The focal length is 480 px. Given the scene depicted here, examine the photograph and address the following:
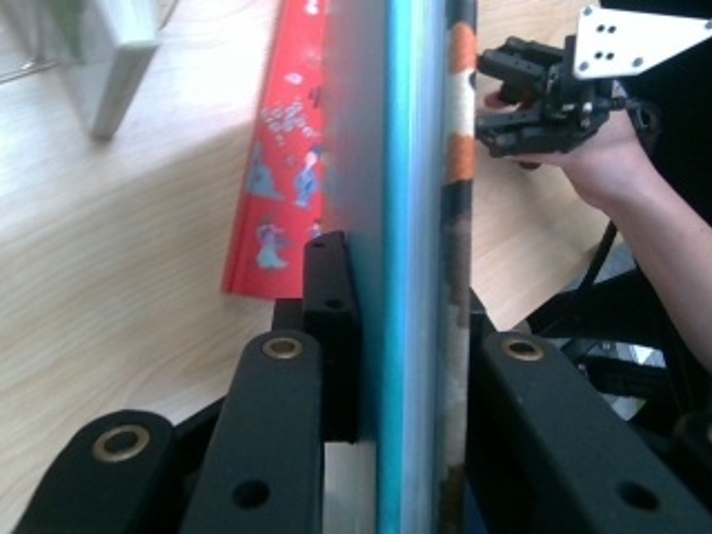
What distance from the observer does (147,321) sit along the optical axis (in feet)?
0.993

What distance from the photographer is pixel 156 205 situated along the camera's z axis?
12.07 inches

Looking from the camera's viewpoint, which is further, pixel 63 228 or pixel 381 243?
pixel 63 228

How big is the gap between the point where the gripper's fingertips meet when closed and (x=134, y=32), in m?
0.140

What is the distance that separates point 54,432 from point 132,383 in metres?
0.050

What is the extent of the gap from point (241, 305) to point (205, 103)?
0.142 metres

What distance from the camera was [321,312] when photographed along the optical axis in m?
0.082

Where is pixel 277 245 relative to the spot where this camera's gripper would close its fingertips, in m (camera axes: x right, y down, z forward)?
(-0.058, -0.017, 0.229)

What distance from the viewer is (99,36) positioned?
18.6 cm

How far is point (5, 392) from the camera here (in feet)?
0.855

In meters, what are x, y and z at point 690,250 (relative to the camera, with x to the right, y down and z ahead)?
(0.257, -0.013, 0.388)

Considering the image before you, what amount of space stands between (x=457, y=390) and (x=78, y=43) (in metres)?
0.236

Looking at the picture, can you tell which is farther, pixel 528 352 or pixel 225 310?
pixel 225 310

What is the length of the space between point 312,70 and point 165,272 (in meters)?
0.183

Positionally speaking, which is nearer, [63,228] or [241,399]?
[241,399]

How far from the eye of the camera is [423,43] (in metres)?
0.064

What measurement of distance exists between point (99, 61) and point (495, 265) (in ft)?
1.236

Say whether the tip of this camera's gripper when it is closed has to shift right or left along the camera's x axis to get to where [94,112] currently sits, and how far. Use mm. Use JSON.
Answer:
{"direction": "left", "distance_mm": 144}

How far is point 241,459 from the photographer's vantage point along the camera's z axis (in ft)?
0.171

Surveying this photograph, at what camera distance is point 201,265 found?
0.322 meters

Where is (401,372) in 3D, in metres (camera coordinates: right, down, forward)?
(0.006, 0.014, 0.065)

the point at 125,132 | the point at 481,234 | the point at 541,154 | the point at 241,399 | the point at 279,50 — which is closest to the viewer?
the point at 241,399

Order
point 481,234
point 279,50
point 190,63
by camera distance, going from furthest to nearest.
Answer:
point 481,234 > point 279,50 > point 190,63

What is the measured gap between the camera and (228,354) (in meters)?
0.332

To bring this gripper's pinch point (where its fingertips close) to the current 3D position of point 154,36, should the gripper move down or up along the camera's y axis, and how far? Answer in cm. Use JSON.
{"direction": "up", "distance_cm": 9.1}

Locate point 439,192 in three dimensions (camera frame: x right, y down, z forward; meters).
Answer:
(0.011, -0.010, 0.065)

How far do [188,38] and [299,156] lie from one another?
0.108 m
